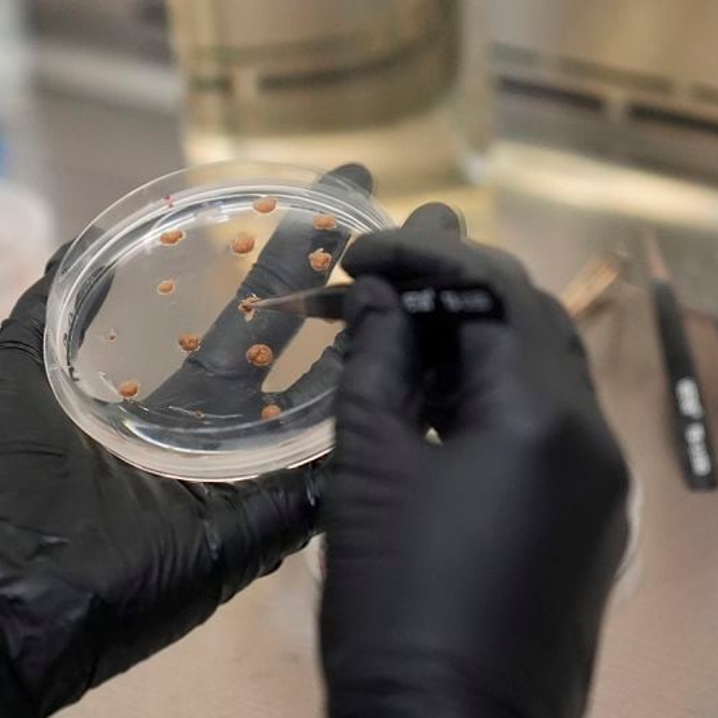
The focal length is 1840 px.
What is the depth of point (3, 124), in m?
0.731
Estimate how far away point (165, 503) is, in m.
0.449
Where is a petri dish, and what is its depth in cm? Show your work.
Pixel: (198, 320)
Endpoints: (113, 453), (310, 169)
Apparent span = √((310 - 113)² + (453 - 169)²) = 346 px
Physical span ≈ 9.1 cm
Distance = focal length · physical span / apparent span = 1840 · 9.1 / 346 = 48.4 cm
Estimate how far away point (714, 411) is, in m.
0.539
